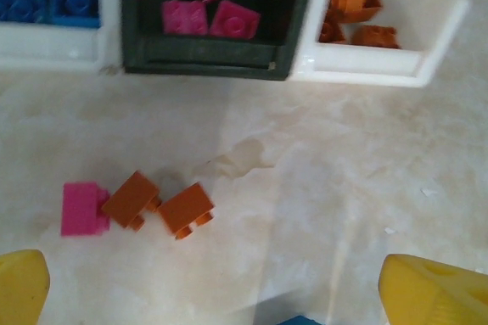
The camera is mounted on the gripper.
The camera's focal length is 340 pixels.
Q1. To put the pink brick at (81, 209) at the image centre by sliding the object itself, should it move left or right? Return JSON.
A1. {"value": "right"}

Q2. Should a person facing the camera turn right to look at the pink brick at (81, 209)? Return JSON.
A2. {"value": "yes"}

